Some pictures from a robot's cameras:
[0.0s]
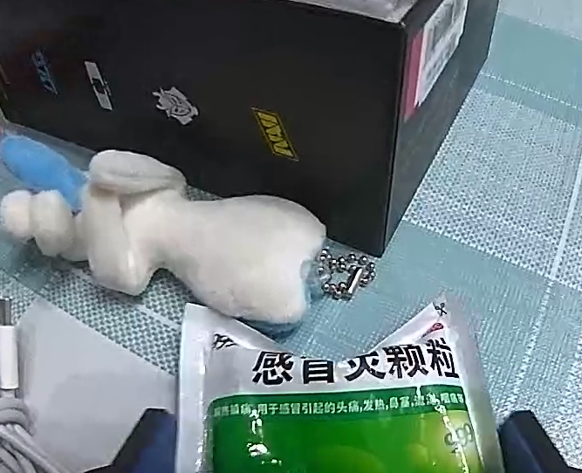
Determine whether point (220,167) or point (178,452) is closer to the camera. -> Out of point (220,167) and point (178,452), closest to the camera is point (178,452).
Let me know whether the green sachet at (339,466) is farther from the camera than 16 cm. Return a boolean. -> false
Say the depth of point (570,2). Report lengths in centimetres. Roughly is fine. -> In camera coordinates, point (570,2) has a depth of 24 cm.
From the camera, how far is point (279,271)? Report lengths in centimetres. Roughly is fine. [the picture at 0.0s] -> Looking through the camera, point (279,271) is about 13 cm away.
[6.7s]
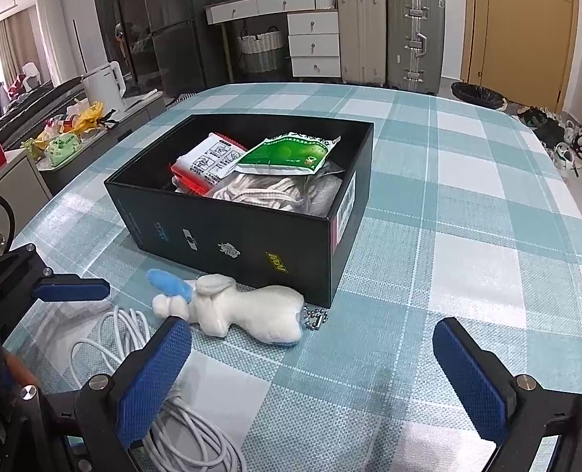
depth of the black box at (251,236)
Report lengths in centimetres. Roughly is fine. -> From the look of it, the black box at (251,236) is 16 cm from the camera.
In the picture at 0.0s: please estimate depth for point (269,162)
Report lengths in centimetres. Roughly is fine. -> The depth of point (269,162) is 14 cm.
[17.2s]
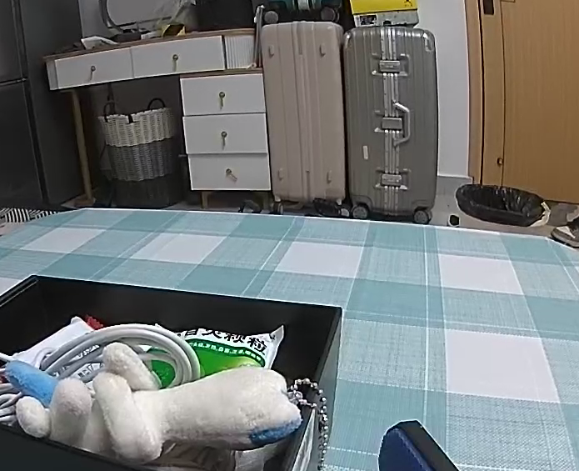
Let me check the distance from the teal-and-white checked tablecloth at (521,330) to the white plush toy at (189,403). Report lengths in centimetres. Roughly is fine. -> The white plush toy at (189,403) lies at a distance from the teal-and-white checked tablecloth at (521,330) of about 29 cm.
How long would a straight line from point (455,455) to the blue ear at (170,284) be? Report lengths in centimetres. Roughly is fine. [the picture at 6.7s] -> The distance of point (455,455) from the blue ear at (170,284) is about 19 cm.
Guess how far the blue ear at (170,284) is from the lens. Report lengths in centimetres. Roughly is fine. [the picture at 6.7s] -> The camera's distance to the blue ear at (170,284) comes out to 17 cm.
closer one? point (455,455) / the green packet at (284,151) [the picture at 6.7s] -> In the depth comparison of point (455,455) and the green packet at (284,151), the closer one is point (455,455).
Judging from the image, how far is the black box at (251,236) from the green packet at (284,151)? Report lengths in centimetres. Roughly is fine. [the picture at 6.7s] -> In the real scene, the black box at (251,236) and the green packet at (284,151) are separated by 7 cm, point to point.
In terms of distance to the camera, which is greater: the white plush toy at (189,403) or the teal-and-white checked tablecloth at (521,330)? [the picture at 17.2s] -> From the camera's viewpoint, the farther of the white plush toy at (189,403) and the teal-and-white checked tablecloth at (521,330) is the teal-and-white checked tablecloth.
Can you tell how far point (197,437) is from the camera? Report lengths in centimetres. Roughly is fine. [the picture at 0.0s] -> Point (197,437) has a depth from the camera of 12 cm.
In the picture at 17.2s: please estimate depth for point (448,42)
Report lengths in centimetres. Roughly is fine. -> The depth at point (448,42) is 210 cm.
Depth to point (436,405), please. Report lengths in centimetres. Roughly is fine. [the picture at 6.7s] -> The estimated depth of point (436,405) from the camera is 12 cm.
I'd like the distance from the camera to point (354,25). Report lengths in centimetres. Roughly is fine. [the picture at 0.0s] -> The estimated depth of point (354,25) from the camera is 10 cm.
